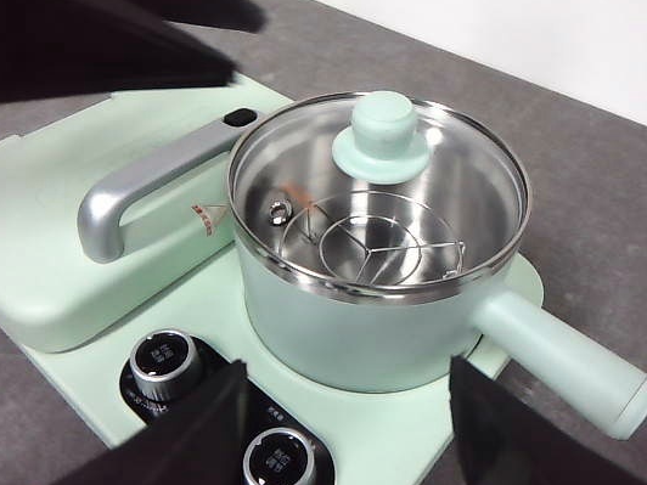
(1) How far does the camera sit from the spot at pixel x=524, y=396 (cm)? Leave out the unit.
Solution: 36.0
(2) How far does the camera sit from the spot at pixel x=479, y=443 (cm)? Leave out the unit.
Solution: 9.8
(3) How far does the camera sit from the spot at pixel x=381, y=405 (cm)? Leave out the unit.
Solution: 29.4
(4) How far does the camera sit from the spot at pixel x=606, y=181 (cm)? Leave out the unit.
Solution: 51.9
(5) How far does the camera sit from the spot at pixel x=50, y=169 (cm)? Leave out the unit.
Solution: 37.8
